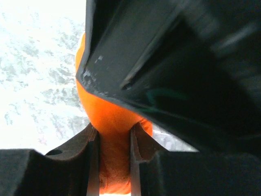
Report the depth value at the underwear at <111, 118>. I need it in centimeters.
=> 10.4 centimetres
closer to camera: the point at <171, 141> or the point at <97, 108>?
=> the point at <97, 108>
How far is the point at <114, 132> from me, looking through this camera? I need it in centimeters.
=> 10.9 centimetres
Given the point at <59, 172> and the point at <25, 12>, return the one farther from the camera.
=> the point at <25, 12>
At what distance from the camera does the point at <59, 181> appear? I need it in centimeters.
=> 5.2 centimetres
